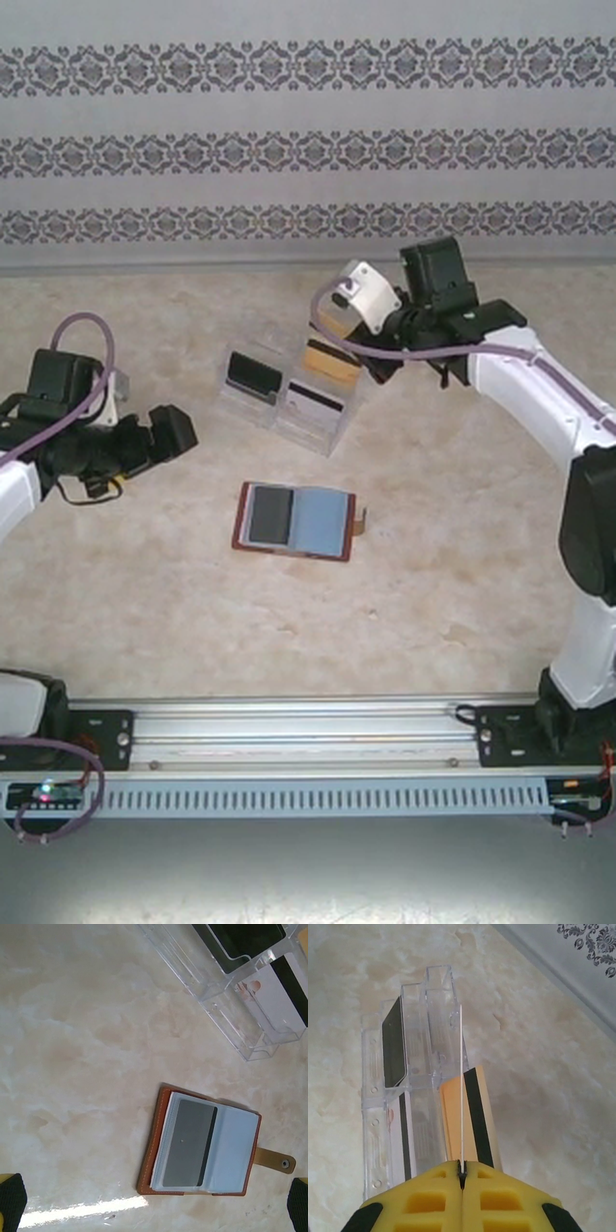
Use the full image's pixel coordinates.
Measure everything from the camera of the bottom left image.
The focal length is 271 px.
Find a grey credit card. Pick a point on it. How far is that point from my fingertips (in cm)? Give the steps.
Where the fingertips would meet: pixel (156, 1189), depth ≈ 9.4 cm
Grey credit card: pixel (187, 1143), depth ≈ 26.8 cm
Forward = object depth - fingertip depth = 26.8 - 9.4 = 17.4 cm
Right of the fingertips ≈ 3.2 cm
Down from the fingertips ≈ 1.8 cm
Total distance = √(forward² + right² + down²) = √(17.4² + 3.2² + 1.8²) = 17.8 cm
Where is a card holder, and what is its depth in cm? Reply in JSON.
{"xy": [238, 1143], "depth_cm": 31.2}
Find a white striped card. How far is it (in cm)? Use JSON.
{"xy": [283, 993], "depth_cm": 25.9}
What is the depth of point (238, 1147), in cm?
31.1
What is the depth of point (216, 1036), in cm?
29.1
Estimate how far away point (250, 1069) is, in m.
0.327
